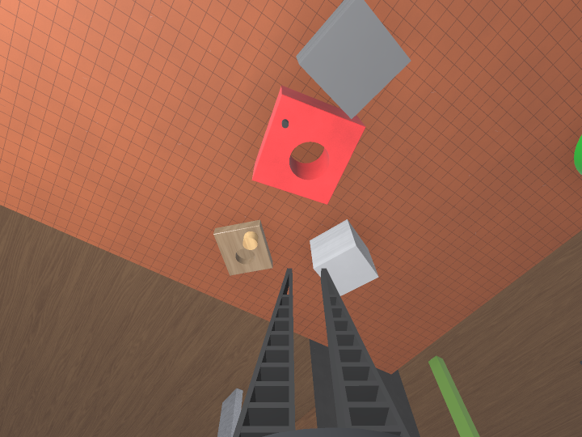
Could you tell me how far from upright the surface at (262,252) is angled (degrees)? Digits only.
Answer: 89
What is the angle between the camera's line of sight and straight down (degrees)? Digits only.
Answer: 31
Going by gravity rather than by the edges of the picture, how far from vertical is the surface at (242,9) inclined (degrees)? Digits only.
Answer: 90
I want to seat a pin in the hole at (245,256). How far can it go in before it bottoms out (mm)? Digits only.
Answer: 11
